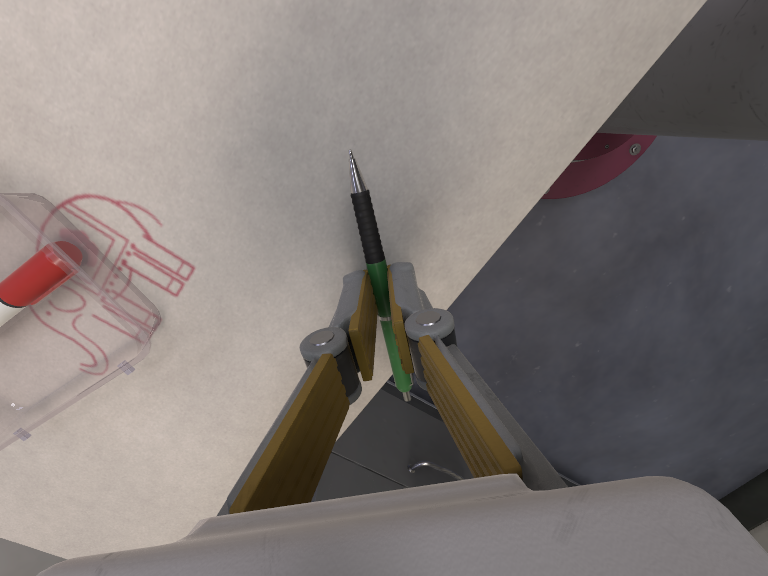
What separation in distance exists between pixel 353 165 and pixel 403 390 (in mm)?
124

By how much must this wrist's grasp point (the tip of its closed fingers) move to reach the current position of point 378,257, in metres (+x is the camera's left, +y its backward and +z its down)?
(0.002, -0.001, -0.022)

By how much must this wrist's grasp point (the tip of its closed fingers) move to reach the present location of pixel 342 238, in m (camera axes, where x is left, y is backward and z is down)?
(0.023, -0.038, -0.036)

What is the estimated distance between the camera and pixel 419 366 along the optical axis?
0.126 metres

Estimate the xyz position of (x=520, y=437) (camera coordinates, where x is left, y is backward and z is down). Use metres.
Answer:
(-0.031, -0.083, 0.034)

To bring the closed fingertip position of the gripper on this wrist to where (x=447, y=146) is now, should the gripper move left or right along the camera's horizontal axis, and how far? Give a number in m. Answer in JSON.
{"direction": "right", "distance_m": 0.034}

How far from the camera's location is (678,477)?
1.372 metres

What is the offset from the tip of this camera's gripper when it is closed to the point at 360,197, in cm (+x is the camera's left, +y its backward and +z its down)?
(1.0, 1.0, -4.7)

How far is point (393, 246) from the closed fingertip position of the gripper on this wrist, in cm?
5.1

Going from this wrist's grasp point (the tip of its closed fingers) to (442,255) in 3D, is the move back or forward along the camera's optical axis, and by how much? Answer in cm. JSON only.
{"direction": "forward", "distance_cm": 4.3}

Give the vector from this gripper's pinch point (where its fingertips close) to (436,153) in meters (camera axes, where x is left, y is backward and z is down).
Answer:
(-0.028, -0.019, -0.078)

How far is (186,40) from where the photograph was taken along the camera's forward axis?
171 millimetres

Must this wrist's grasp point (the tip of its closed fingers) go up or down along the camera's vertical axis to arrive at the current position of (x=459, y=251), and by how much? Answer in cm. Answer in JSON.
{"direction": "up", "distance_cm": 2.8}

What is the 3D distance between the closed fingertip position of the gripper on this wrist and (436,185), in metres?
0.074

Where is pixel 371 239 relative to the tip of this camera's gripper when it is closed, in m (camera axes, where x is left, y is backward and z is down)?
(0.005, 0.003, -0.030)

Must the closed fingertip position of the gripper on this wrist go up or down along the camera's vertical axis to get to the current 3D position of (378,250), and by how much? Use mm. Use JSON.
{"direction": "up", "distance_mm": 25}

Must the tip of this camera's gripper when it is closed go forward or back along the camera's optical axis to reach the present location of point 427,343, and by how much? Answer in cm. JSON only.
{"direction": "back", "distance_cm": 5.9}

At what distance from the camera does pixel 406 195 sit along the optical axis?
0.200 metres
